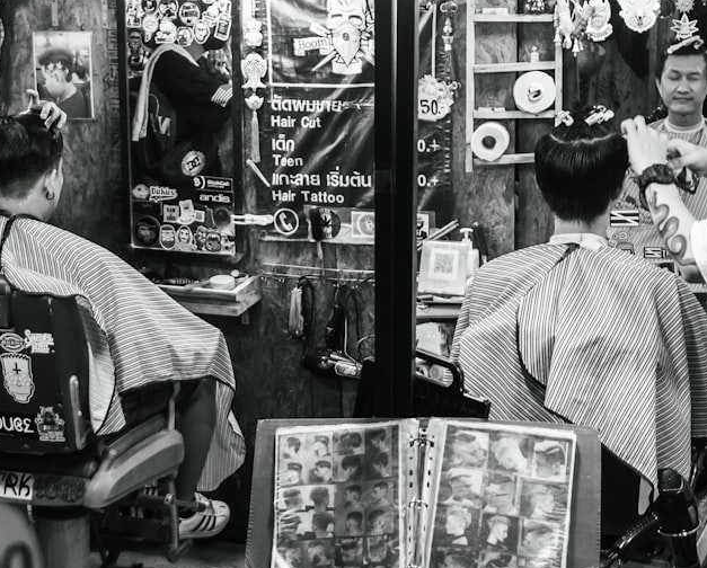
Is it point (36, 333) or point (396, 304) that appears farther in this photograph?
point (36, 333)

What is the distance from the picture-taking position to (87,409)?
359cm

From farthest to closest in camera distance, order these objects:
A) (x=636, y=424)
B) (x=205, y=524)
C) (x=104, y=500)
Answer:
(x=205, y=524)
(x=104, y=500)
(x=636, y=424)

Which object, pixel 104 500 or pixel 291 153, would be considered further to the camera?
pixel 291 153

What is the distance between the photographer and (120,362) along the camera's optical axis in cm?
378

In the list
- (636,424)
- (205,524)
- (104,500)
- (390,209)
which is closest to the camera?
(390,209)

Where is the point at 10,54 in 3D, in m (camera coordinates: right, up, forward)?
(-1.28, 0.86, 5.07)

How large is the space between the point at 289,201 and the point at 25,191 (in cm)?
113

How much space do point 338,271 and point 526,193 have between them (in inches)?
28.0

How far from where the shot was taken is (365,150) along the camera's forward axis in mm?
4667

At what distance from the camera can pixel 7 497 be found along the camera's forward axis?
3.72 meters

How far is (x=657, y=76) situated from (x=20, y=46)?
7.67ft

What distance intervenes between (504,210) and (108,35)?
1.60m

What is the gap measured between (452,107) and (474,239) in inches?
17.4

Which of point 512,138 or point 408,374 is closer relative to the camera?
point 408,374

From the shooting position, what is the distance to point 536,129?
4.47 m

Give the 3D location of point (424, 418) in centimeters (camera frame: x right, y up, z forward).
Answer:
(12, -24, 236)

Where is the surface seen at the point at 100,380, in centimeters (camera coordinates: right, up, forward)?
(-69, -26, 366)

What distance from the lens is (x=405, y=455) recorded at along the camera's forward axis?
234 centimetres

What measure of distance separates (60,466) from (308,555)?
5.01 feet

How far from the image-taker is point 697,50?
418cm

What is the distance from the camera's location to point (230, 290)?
15.3ft

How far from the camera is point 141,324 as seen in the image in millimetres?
3893
